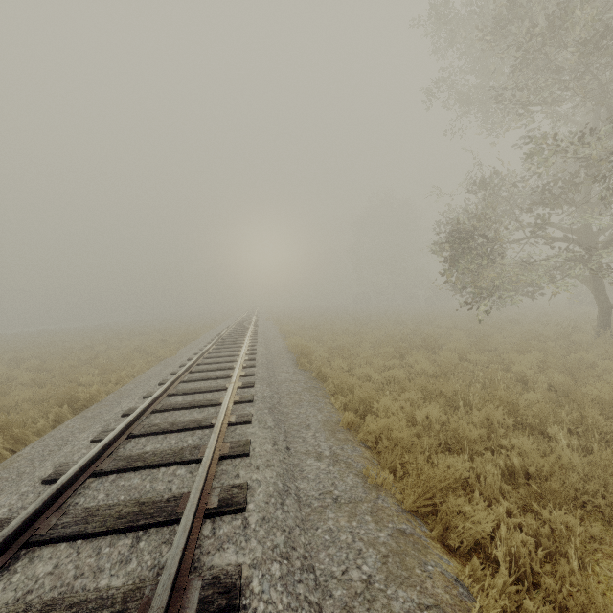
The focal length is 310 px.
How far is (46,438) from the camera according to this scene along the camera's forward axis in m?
5.50

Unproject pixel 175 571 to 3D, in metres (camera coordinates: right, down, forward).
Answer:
(-0.92, 1.86, 2.16)

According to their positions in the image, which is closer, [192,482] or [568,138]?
[192,482]

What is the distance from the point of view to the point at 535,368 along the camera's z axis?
8688 mm

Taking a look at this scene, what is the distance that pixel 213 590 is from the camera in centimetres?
218

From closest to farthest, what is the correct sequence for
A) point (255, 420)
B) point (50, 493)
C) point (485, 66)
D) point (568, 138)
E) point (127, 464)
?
point (50, 493) → point (127, 464) → point (255, 420) → point (568, 138) → point (485, 66)

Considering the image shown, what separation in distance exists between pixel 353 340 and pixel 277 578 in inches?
475

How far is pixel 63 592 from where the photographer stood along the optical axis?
2.29 m

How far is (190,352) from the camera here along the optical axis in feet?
43.8

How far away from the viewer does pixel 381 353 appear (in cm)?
1109

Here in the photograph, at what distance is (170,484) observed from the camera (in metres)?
3.60

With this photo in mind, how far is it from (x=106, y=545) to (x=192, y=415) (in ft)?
10.0

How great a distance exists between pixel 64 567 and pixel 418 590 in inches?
112

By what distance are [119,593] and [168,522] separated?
28.3 inches

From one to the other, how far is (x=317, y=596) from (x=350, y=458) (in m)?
2.07

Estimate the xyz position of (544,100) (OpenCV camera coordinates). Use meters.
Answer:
(7.90, -6.85, 10.17)

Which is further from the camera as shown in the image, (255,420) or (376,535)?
(255,420)

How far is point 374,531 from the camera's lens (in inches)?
115

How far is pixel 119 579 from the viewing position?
7.80ft

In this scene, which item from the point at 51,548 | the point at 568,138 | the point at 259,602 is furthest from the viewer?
the point at 568,138

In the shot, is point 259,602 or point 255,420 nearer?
point 259,602

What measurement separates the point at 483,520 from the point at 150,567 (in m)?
3.14
